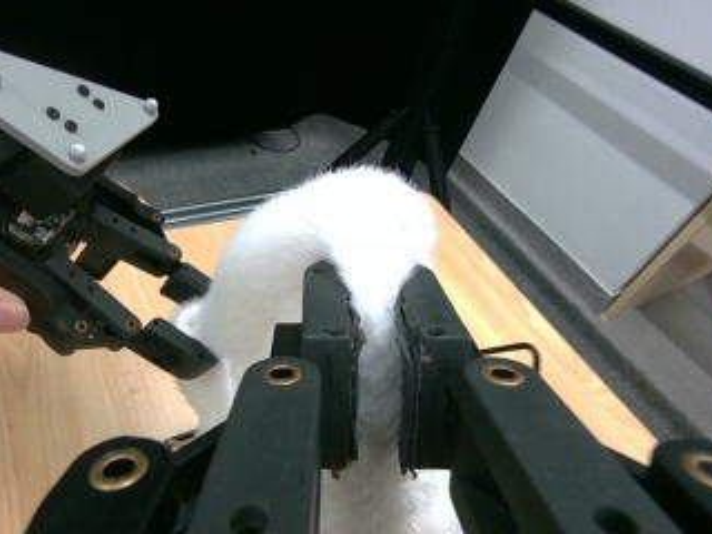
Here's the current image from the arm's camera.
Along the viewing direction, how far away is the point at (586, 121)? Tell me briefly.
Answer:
It's about 1.40 m away.
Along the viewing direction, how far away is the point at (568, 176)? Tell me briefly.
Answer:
It's about 1.48 m away.
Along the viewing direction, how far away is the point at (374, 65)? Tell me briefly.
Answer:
It's about 1.68 m away.
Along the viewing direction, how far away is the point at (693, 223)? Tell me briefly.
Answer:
It's about 1.25 m away.
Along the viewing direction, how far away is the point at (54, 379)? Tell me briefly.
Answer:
It's about 0.34 m away.
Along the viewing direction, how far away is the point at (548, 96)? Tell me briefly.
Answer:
It's about 1.47 m away.
